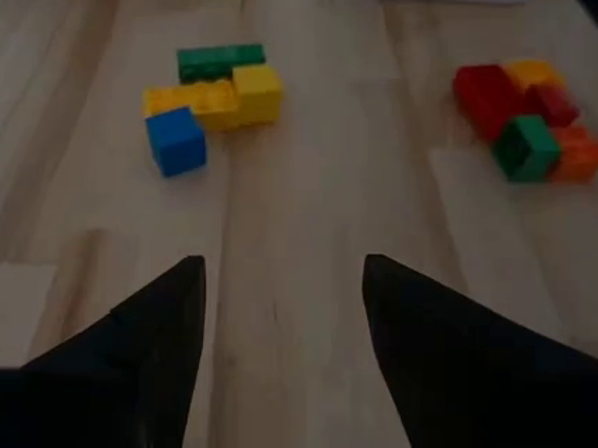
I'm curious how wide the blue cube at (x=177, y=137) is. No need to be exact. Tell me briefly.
3 cm
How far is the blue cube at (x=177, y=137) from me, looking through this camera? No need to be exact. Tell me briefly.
I'd say 28 cm.
